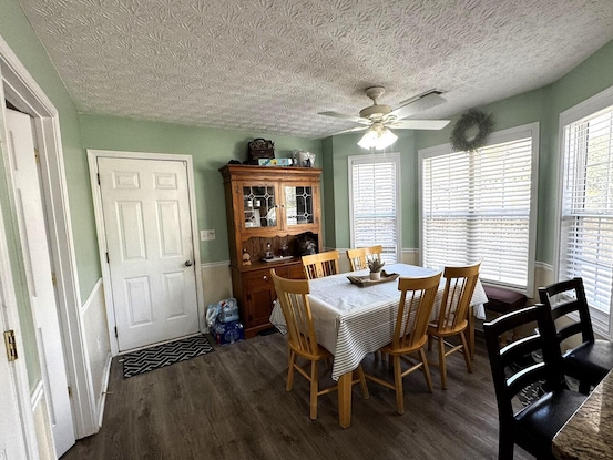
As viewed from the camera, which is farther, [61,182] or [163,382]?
[163,382]

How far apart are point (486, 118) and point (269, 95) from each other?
2293mm

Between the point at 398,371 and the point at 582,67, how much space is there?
107 inches

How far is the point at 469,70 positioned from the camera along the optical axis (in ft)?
7.35

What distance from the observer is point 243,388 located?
7.78 feet

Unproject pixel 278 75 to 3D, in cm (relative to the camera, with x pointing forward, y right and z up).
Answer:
(222, -20, 116)

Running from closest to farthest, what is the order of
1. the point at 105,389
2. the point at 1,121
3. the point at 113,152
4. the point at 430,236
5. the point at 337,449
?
the point at 1,121
the point at 337,449
the point at 105,389
the point at 113,152
the point at 430,236

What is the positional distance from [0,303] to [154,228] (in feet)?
8.06

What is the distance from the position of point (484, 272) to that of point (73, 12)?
13.1 ft

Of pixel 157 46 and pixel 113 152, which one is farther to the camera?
pixel 113 152

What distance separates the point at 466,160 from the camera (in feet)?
10.9

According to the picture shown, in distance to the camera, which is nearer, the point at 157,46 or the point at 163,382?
the point at 157,46

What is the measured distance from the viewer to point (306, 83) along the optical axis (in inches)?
93.5

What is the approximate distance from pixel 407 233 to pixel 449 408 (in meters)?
2.34

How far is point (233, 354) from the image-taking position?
298 cm

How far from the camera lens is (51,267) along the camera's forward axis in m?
1.81

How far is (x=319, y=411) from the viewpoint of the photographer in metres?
2.03

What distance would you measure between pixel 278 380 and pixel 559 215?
286 centimetres

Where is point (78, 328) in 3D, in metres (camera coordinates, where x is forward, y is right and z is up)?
(1.87, -1.45, -0.63)

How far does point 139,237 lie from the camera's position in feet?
10.4

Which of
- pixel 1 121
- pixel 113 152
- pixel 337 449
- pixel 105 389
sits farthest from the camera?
pixel 113 152

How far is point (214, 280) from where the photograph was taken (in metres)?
3.59

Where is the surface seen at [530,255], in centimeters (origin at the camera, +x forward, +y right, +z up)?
(283, 226, -26)
